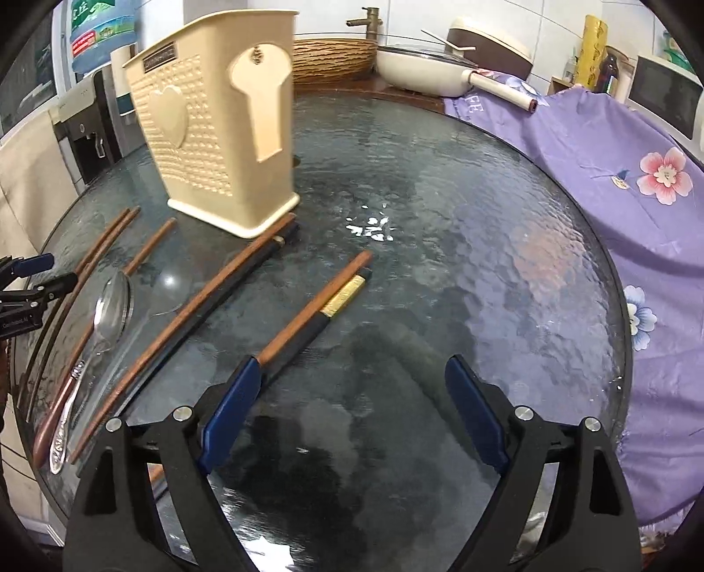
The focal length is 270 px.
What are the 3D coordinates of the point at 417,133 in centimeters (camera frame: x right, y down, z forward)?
(9.8, -22.6, 35.4)

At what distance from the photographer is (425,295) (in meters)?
0.165

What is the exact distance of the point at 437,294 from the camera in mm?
166

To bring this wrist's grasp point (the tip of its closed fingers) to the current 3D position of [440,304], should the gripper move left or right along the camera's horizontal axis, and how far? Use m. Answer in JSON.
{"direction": "right", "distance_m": 0.053}

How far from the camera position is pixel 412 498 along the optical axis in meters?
0.093

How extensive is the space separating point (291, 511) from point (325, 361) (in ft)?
0.264

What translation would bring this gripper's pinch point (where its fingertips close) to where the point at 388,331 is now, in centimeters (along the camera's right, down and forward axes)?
(2.0, -1.0, 2.0)

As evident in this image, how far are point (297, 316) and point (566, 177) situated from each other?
0.575 metres

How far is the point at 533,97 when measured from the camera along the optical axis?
413 millimetres

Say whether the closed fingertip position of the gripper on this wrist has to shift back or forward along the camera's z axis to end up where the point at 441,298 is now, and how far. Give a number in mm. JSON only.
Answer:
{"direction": "forward", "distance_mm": 35}

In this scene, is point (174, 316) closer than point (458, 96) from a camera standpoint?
Yes

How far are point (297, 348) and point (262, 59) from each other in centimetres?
16.4

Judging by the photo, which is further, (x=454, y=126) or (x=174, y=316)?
(x=454, y=126)

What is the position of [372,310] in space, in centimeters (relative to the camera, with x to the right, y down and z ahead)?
(1.2, 1.5, 15.7)

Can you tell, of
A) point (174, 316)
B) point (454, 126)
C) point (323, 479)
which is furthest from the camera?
point (454, 126)

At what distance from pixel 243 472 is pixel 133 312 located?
13.6 cm

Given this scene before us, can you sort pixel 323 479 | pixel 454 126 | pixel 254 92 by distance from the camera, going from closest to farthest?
pixel 323 479
pixel 254 92
pixel 454 126

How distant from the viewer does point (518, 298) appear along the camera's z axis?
0.544ft

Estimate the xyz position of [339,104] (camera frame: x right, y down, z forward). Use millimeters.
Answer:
(-23, -354, 449)

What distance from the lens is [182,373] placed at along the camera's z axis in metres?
0.125

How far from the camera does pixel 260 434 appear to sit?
11.0 centimetres

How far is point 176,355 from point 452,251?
19.9cm

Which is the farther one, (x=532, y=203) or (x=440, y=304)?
(x=532, y=203)

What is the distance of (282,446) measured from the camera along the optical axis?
0.107 meters

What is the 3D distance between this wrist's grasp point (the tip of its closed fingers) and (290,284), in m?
0.065

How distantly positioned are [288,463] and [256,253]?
0.130 meters

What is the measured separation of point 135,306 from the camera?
0.150 meters
